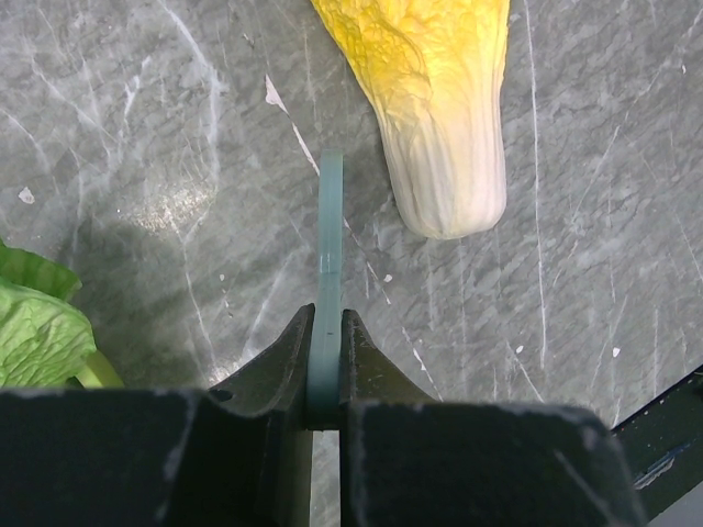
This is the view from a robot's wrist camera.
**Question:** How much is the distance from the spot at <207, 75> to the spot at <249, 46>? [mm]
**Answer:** Approximately 36 millimetres.

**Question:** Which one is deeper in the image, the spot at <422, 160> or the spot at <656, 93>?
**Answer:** The spot at <656, 93> is farther.

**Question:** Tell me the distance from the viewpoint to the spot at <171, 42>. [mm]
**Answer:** Approximately 288 millimetres.

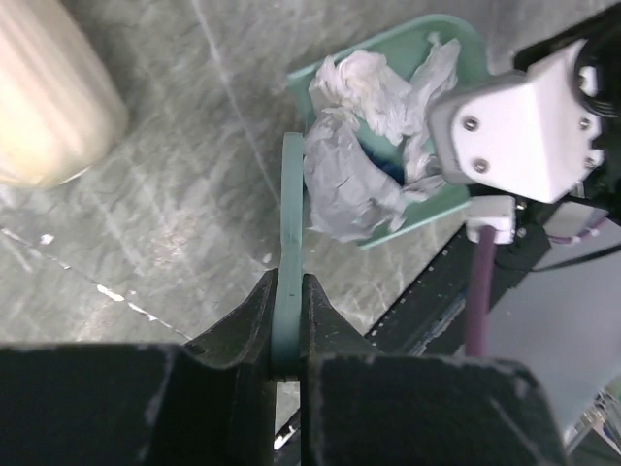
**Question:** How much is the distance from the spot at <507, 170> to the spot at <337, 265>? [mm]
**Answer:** Approximately 179 millimetres.

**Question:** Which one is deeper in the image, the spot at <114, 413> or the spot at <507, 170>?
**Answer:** The spot at <507, 170> is farther.

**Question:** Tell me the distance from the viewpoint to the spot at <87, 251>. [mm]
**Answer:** Approximately 239 millimetres.

